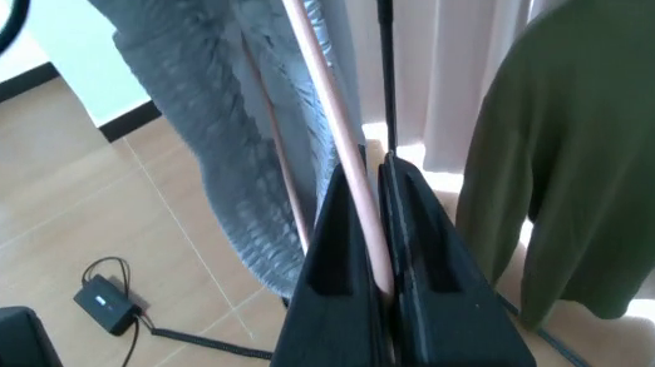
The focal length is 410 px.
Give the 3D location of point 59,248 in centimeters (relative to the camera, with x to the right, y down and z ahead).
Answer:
(-100.0, 24.5, 157.0)

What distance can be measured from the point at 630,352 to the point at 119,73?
2.16 m

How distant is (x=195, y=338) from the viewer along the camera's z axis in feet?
3.92

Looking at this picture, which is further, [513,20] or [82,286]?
[82,286]

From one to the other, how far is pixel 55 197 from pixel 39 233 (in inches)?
7.12

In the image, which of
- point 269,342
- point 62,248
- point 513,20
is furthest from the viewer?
point 62,248

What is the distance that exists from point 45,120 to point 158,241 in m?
1.21

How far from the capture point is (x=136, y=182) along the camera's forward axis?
1696 millimetres

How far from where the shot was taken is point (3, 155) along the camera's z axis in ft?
6.70

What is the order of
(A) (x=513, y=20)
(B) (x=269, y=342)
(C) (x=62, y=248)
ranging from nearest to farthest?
(A) (x=513, y=20), (B) (x=269, y=342), (C) (x=62, y=248)

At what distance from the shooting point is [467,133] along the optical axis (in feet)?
3.57

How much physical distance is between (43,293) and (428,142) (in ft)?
4.59

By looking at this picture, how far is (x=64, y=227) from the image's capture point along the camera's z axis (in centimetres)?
163.3

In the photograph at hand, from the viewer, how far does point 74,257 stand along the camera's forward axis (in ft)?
5.00

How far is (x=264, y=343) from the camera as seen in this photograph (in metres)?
1.15

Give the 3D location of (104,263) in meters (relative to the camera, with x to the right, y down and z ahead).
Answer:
(-0.777, 0.282, 1.465)

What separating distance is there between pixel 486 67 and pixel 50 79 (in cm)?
250.8

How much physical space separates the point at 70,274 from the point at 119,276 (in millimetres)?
206

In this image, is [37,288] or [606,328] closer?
[606,328]

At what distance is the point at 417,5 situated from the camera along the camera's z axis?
36.94 inches

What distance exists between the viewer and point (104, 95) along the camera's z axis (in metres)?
1.99

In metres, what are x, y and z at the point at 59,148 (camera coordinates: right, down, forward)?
(-1.254, -0.164, 1.972)

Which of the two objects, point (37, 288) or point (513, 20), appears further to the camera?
point (37, 288)
